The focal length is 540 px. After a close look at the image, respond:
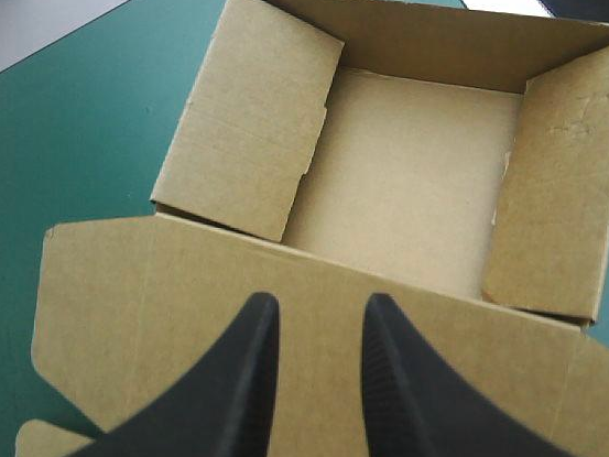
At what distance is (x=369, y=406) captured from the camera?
0.358 feet

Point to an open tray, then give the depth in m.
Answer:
(414,181), 0.430 m

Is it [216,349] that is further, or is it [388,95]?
[388,95]

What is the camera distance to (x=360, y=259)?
422 millimetres

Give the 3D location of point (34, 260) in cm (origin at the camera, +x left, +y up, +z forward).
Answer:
(25.2, -2.9, 52.1)

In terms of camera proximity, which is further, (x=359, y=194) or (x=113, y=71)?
(x=113, y=71)

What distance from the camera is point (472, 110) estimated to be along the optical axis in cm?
43.4

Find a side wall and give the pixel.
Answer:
(256, 116)

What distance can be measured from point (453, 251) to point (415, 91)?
0.141m

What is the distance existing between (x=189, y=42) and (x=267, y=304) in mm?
490

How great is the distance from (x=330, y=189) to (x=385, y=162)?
0.050 m

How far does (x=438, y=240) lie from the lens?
41.2 cm

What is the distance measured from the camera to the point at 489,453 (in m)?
0.066

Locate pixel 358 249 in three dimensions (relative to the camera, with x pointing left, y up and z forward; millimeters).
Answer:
(-42, -16, 425)

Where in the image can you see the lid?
(162, 304)

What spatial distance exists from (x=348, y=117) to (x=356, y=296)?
225mm

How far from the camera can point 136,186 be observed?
514 millimetres

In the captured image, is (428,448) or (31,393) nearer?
(428,448)

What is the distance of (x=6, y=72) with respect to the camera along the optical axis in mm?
598

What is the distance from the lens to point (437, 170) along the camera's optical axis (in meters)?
0.428
